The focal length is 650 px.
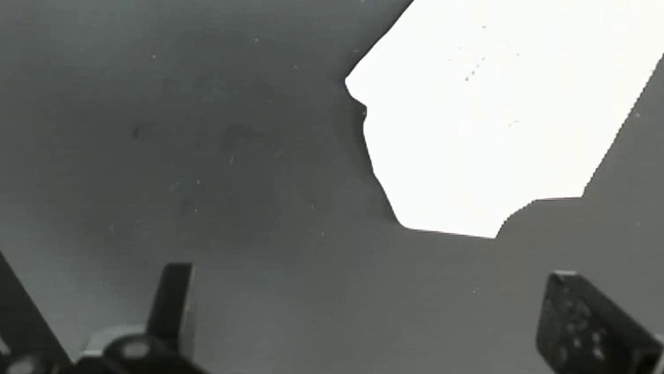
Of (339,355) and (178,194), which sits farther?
(339,355)

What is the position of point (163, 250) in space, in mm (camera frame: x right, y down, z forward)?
(-125, 47, 466)

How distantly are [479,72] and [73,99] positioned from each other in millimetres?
263

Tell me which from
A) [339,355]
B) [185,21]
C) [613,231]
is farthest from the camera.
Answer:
[339,355]

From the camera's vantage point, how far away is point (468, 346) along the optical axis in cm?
50.7

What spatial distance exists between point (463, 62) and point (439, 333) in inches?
8.17

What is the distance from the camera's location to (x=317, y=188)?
449mm

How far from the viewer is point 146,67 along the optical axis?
41.0cm

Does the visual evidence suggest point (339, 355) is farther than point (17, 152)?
Yes

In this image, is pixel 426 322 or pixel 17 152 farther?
pixel 426 322

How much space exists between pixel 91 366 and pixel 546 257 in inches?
16.28

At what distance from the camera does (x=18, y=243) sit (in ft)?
1.509

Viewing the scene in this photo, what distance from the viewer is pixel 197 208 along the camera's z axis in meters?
0.452

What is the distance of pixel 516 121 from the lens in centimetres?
43.3

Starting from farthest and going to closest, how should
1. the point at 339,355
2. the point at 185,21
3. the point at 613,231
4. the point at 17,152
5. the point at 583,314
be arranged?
1. the point at 339,355
2. the point at 613,231
3. the point at 17,152
4. the point at 185,21
5. the point at 583,314

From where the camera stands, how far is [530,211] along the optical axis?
460 mm

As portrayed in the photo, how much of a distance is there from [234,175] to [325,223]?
0.073m

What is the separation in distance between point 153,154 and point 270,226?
0.097 m

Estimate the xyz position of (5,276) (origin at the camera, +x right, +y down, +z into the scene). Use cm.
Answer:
(-12.1, 3.3, 22.6)

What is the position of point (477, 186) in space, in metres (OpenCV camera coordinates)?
(0.097, 0.000, 0.451)

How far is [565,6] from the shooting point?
0.405 meters

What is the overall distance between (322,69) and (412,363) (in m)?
0.245

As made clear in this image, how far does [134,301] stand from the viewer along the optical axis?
19.01 inches
